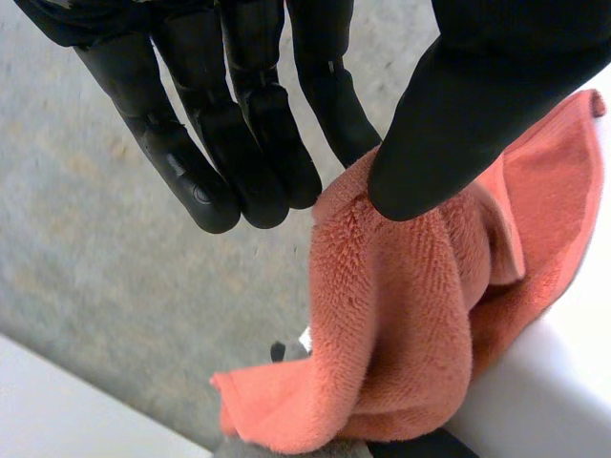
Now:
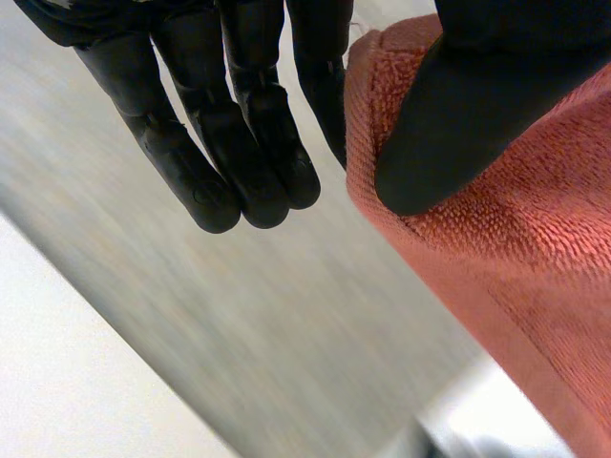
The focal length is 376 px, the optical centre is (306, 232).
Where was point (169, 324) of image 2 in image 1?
[12, 289]
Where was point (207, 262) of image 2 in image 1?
[38, 221]
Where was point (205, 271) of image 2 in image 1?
[39, 230]
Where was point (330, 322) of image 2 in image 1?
[178, 256]
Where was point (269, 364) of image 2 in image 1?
[127, 305]
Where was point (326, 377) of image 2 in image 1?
[186, 306]
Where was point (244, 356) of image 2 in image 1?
[101, 303]
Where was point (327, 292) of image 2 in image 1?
[170, 229]
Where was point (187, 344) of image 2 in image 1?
[38, 304]
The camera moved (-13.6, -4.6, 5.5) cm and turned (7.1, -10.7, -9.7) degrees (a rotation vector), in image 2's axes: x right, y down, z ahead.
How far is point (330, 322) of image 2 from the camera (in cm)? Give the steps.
In image 1: (178, 256)
Lens distortion: small
With the camera's turn undone = (178, 256) rotated by (-7.1, 10.7, 9.7) degrees = (245, 286)
Shift in x = 245 - 330 = -85 px
Pixels from centre = 245 - 306 = -61 px
Depth = (focal length × move right - pixels from centre × move ahead) / shift = (376 × (-13.6) - (-61) × 5.5) / (-85) = (-5113.6 - (-335.5)) / (-85) = -4778.1 / (-85) = 56.2 cm
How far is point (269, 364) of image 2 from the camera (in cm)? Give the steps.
In image 1: (127, 305)
Lens distortion: small
With the camera's turn undone = (127, 305) rotated by (-7.1, 10.7, 9.7) degrees = (190, 323)
Shift in x = 190 - 269 = -79 px
Pixels from centre = 190 - 306 = -116 px
Depth = (focal length × move right - pixels from centre × move ahead) / shift = (376 × (-13.6) - (-116) × 5.5) / (-79) = (-5113.6 - (-638)) / (-79) = -4475.6 / (-79) = 56.7 cm
